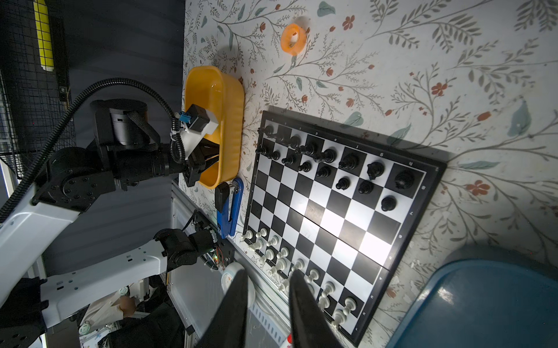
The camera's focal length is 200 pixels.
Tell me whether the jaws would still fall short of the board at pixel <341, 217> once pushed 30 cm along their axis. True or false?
False
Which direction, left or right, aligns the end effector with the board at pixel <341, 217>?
From what I can see, right.
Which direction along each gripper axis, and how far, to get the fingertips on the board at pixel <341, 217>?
You'd move 10.9 cm to the right, 10.3 cm down and 16.8 cm forward.
